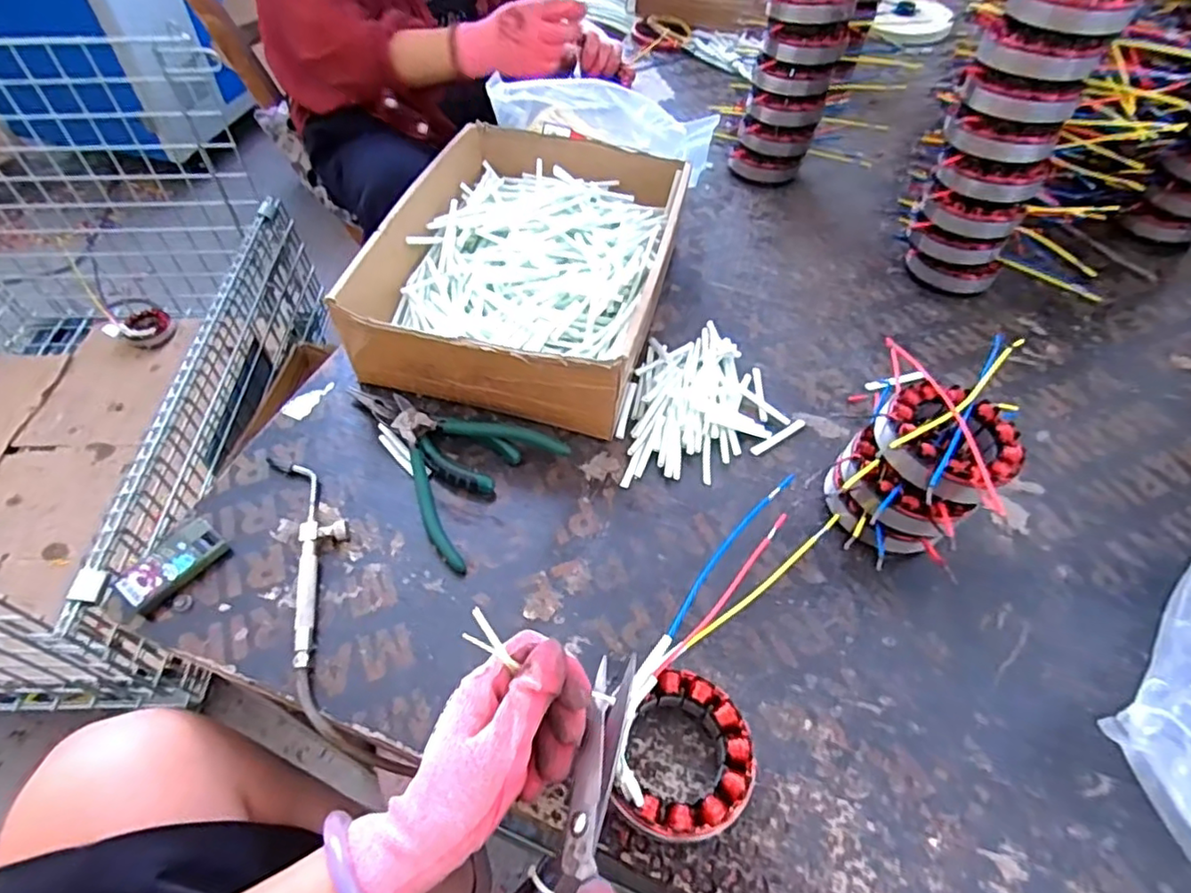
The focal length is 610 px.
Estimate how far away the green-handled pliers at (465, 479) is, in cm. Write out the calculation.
Edge pixels: (354, 391), (570, 451)
Real size parallel to the image plane ≈ 17.8 cm
Size in the image = √((570 − 354)² + (451 − 391)²) = 224 px
Depth = focal length × real size ÷ size in the image = 610 × 17.8 ÷ 224 = 48.5 cm
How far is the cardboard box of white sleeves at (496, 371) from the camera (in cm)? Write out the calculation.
Edge pixels: (339, 277), (644, 348)
Real size parallel to the image plane ≈ 29.5 cm
Size in the image = √((644 − 339)² + (348 − 277)²) = 313 px
Depth = focal length × real size ÷ size in the image = 610 × 29.5 ÷ 313 = 57.5 cm
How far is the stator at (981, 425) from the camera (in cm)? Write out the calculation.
Edge pixels: (887, 411), (1021, 471)
Real size parallel to the image plane ≈ 9.7 cm
Size in the image = √((1021 − 887)² + (471 − 411)²) = 147 px
Depth = focal length × real size ÷ size in the image = 610 × 9.7 ÷ 147 = 40.3 cm
